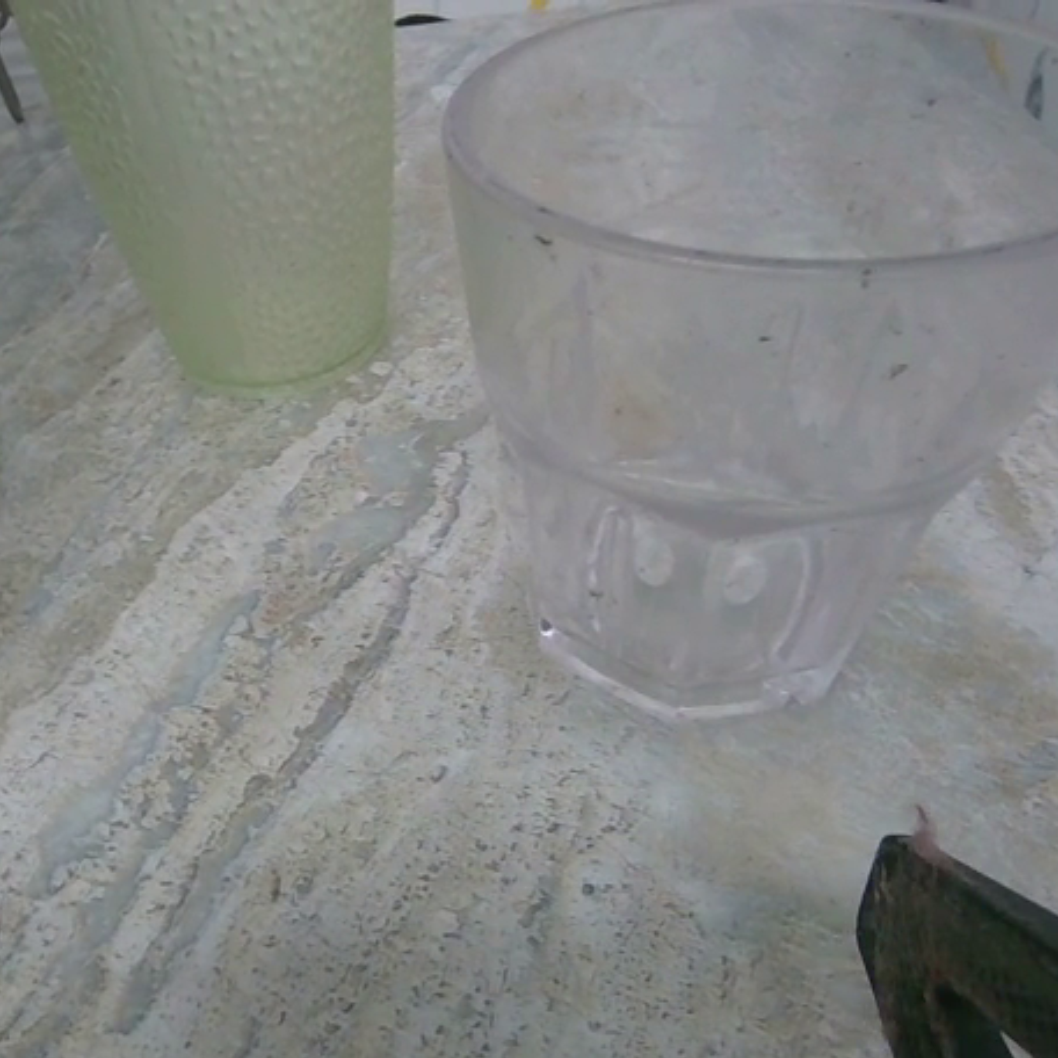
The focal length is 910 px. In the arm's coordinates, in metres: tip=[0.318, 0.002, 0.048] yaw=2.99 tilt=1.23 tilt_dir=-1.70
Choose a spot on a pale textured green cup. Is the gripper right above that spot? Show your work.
Pale textured green cup: at (242, 175)
Spot straight below the gripper: (446, 1021)
Gap right in the image ≈ -0.032 m
Gap up in the image ≈ 0.140 m
Image right, in the arm's axes = (cos(yaw), sin(yaw)) = (cos(2.99), sin(2.99)) = (-0.989, 0.151)
Image up, in the arm's axes = (-sin(yaw), cos(yaw)) = (-0.151, -0.989)
Move = gap right × image right + gap up × image up = -0.032 × (-0.989, 0.151) + 0.140 × (-0.151, -0.989) = (0.011, -0.143) m
Goal = tip + move = (0.318, 0.002) + (0.011, -0.143) = (0.329, -0.141) m
Length of the move = √(0.011² + (-0.143)²) = 0.143 m
Lined up (within 0.02 m)? 0.143 ≥ 0.02, so no
